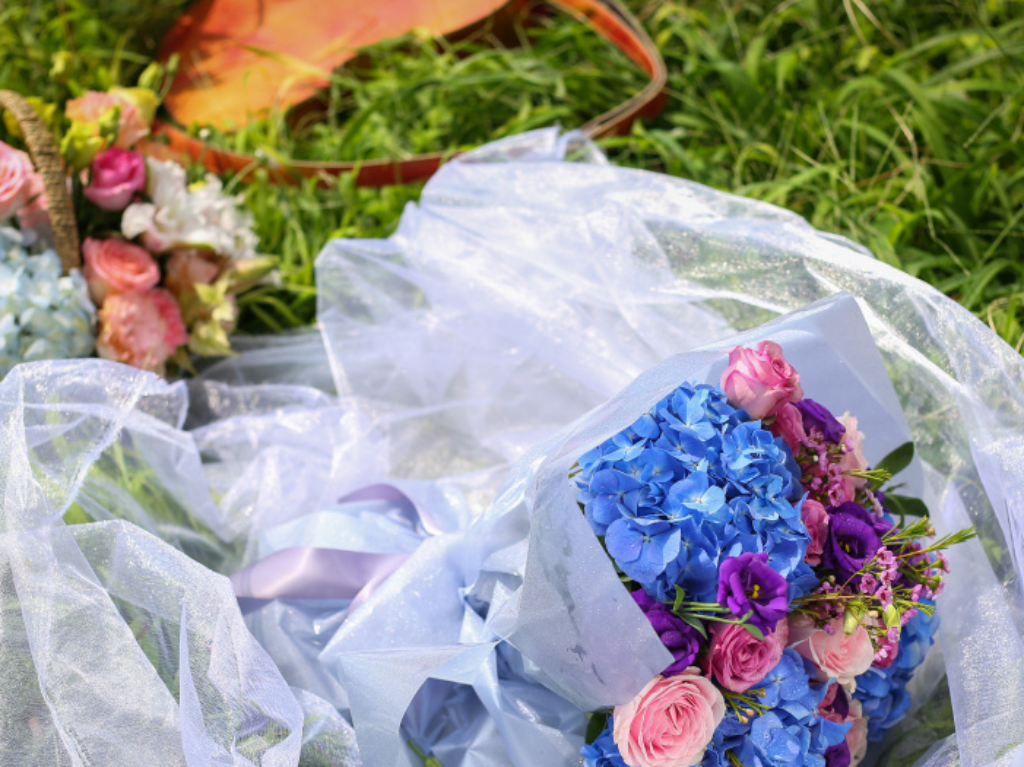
Question: Checking: how far is the small pink rose at <668, 725> from the blue hydrangea at <731, 754>? No need to be exact. Say it as you would aloud.
Answer: Six centimetres

Question: What's the depth to the lavender satin ribbon at <332, 561>? No need to be exact. Say it as you would aloud.
Answer: Eighty-four centimetres

Question: What's the straight distance from the wicker basket at <43, 164> over to the lavender satin ribbon at <332, 561>? No need to be exact. Say it as you would aloud.
Answer: Thirty-eight centimetres

Question: I want to know how far the blue hydrangea at <731, 754> is from the camera. No need to be exact. Say it as you would aloud.
Answer: Seventy-one centimetres

